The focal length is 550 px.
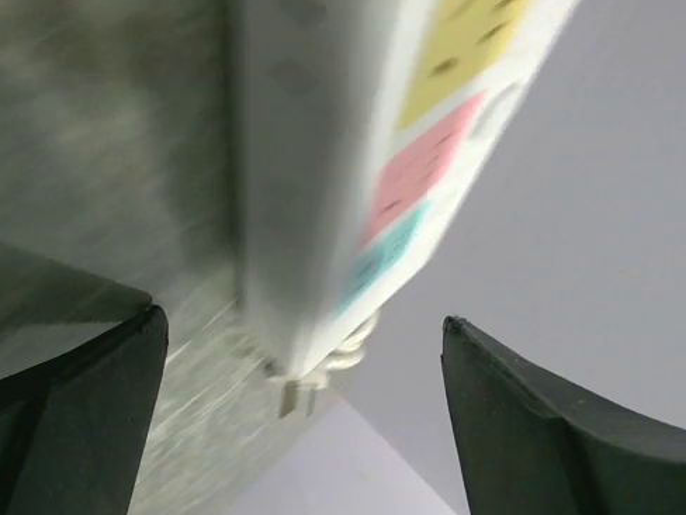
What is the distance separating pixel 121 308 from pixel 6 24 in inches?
3.18

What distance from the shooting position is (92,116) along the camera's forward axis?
82mm

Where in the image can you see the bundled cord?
(357, 342)

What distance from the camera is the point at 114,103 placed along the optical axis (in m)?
0.084

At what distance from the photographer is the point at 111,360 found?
11.0 cm

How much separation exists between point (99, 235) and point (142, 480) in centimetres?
21.1

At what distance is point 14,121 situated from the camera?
73 millimetres

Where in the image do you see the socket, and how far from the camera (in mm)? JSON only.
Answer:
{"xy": [314, 130], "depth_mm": 97}

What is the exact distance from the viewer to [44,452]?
8.3cm

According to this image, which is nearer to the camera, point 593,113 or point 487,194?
point 593,113

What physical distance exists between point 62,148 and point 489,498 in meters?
0.098

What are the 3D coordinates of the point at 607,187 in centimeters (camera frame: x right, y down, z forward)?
(11.4, -3.0, 24.0)

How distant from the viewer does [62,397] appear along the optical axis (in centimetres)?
8.9

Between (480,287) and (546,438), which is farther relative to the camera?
(480,287)

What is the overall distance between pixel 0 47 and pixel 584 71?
20.6 centimetres

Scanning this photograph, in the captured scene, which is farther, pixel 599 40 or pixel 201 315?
pixel 599 40

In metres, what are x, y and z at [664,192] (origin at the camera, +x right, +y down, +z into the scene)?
(0.128, -0.026, 0.222)

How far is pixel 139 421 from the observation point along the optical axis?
127mm

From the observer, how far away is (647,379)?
0.300 m
